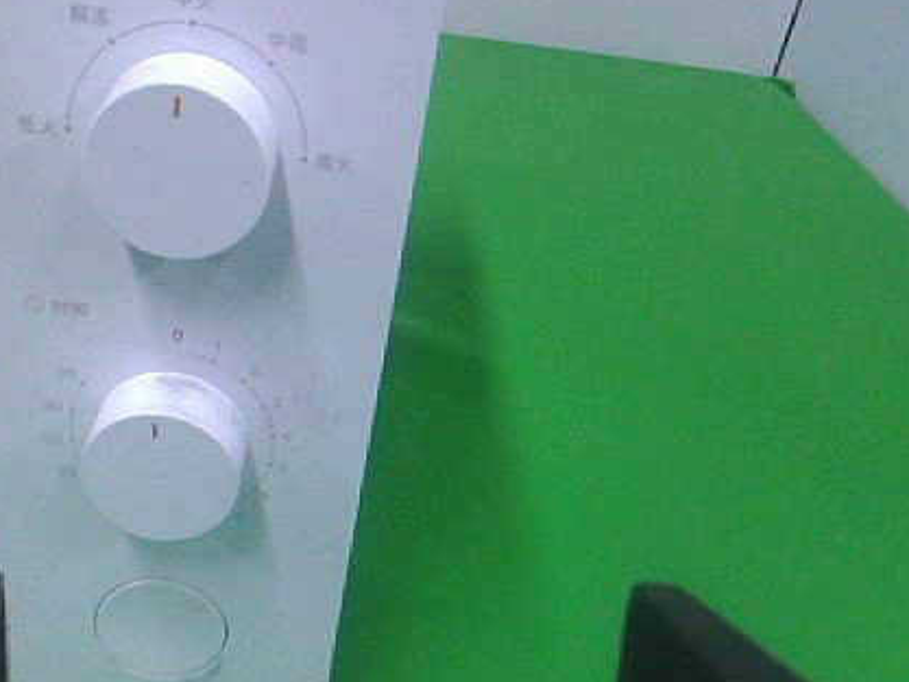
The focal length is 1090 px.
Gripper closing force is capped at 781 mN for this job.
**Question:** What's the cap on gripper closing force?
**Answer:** 781 mN

**Question:** For alignment with the button at <160, 626>, what lateral step should the arm take? Answer in a sentence.
**Answer:** Measured left/right from the fingertips, the button at <160, 626> sits 41mm left.

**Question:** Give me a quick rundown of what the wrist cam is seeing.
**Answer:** The camera is looking at a white appliance control panel with two round dials and Chinese labels, plus a circular outline below them. To the right is a large plain green surface, with pale surfaces beyond it. A dark gripper tip pokes in at the bottom right, and there's a sliver of something dark at the left edge.

**Question:** After going 70mm forward, am I still short of the button at <160, 626>?
**Answer:** yep

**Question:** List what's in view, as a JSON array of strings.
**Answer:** ["white control panel", "upper white knob", "lower white knob", "circular outline on panel", "green surface", "dark gripper tip"]

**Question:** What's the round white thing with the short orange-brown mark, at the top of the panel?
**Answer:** a control knob

